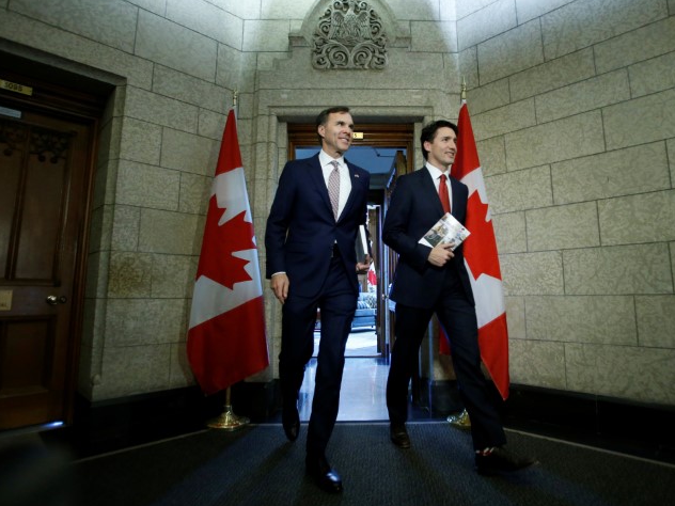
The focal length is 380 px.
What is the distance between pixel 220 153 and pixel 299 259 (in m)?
1.20

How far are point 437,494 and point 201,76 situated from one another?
2.86 meters

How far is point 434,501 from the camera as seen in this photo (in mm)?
1423

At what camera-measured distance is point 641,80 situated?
2110mm

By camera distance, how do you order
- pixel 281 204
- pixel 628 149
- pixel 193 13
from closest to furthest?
1. pixel 281 204
2. pixel 628 149
3. pixel 193 13

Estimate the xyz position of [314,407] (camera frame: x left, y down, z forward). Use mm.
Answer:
(90, 627, 1558)

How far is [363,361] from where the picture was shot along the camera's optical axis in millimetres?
4692

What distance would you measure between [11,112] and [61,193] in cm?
52

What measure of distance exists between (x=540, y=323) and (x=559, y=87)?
156 cm

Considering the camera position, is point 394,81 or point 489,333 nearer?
point 489,333

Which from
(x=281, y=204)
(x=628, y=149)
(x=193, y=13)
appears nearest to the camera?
(x=281, y=204)

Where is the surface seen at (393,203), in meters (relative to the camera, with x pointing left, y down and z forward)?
(-0.30, -0.26, 1.98)

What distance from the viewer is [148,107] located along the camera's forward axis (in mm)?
2478

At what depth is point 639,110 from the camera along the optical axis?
82.7 inches

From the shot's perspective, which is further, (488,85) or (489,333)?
(488,85)

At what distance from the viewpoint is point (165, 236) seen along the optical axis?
2.49 meters

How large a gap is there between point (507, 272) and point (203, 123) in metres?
2.35

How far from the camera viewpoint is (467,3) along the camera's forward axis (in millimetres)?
2877

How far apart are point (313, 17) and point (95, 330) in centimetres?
265

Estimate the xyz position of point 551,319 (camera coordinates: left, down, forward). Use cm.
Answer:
(-135, 42, 233)

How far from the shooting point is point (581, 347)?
87.0 inches

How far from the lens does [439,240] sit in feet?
5.70

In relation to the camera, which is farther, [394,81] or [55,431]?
[394,81]
